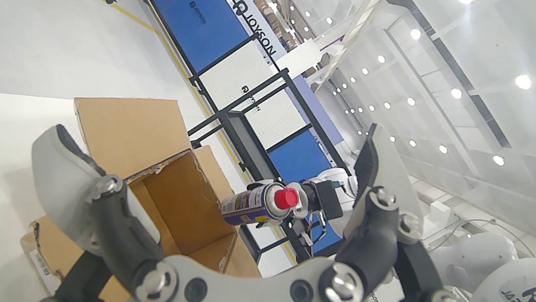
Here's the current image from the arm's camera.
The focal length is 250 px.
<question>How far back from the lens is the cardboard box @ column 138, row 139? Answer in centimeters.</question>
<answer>39.6 centimeters or so.</answer>
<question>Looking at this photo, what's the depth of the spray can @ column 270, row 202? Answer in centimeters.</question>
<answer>The camera is 42.7 centimeters from the spray can @ column 270, row 202.</answer>
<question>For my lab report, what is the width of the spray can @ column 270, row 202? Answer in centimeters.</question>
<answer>Looks like 6.1 centimeters.</answer>
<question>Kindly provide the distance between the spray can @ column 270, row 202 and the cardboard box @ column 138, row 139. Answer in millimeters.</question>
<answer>roughly 243 millimeters</answer>
